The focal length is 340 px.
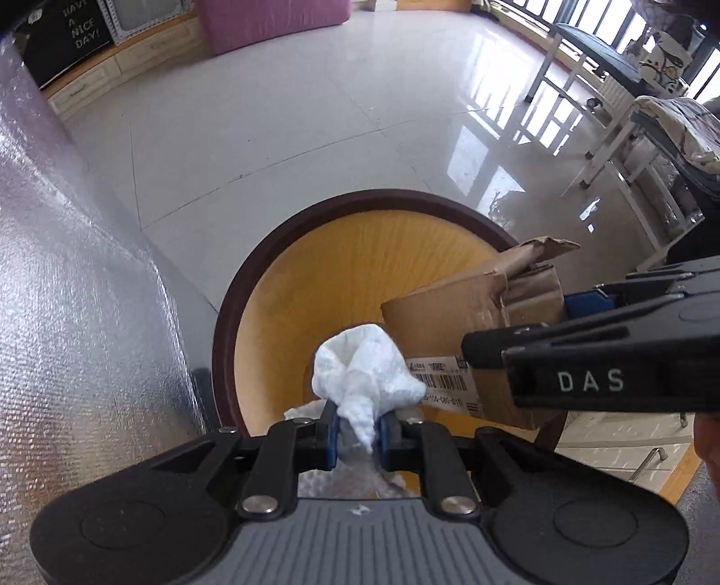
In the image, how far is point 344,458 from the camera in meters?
0.11

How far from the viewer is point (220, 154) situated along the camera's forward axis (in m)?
0.88

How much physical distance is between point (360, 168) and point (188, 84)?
0.93 meters

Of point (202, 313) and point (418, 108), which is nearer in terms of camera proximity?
point (202, 313)

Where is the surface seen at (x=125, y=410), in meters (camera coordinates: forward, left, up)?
(0.197, 0.173, -0.061)

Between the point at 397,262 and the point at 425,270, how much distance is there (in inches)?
0.80

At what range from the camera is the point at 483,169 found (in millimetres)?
917

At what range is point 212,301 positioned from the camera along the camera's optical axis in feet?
2.41

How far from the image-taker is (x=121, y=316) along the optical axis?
0.796ft

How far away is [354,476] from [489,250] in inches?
7.35

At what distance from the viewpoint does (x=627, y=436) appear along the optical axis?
1.318 feet

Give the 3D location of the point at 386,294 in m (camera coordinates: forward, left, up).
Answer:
(0.239, -0.018, 0.023)

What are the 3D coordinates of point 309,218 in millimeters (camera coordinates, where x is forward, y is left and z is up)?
(222, 36, 75)

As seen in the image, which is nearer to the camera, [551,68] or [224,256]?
[224,256]

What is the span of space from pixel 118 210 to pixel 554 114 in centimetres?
159.3

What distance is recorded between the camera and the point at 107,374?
192 millimetres

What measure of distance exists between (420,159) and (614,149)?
671 mm

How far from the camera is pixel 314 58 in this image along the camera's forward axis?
1071 mm

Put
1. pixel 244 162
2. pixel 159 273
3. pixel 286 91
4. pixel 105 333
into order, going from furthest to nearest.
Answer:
1. pixel 286 91
2. pixel 244 162
3. pixel 159 273
4. pixel 105 333

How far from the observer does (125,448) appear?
177mm

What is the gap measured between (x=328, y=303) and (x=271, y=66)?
1.37 metres

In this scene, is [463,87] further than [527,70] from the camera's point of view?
No

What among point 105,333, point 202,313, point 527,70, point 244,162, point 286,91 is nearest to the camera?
point 105,333
